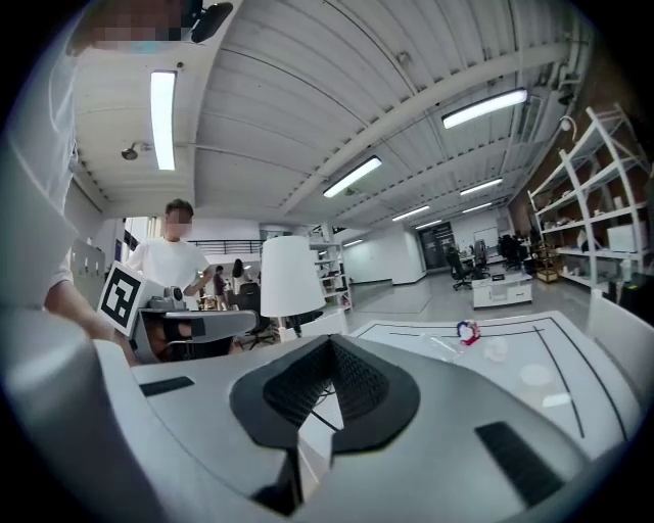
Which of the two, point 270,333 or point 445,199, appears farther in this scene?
point 445,199

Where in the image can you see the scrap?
[469, 333]

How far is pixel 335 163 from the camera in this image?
2.19 meters

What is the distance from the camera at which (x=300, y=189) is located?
113.04 inches

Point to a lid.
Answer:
(534, 375)

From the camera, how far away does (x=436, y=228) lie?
501.2 centimetres

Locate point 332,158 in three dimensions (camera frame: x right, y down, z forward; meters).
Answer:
(0.026, -1.602, 2.183)

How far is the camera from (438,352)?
13.92 inches

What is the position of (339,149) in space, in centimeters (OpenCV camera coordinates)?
(13.4, -168.4, 205.5)

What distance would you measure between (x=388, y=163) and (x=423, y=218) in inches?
140.94

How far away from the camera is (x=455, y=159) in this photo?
2.33 m

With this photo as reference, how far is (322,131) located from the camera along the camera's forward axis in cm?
166.4

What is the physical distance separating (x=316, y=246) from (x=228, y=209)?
7.133 feet

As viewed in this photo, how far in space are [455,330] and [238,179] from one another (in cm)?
312.3

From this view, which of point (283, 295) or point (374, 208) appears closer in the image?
point (283, 295)

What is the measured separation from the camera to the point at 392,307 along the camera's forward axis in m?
3.46

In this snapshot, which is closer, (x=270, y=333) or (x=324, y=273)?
(x=270, y=333)

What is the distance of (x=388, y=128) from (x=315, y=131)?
938mm

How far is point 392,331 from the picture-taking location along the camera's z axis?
0.59 m
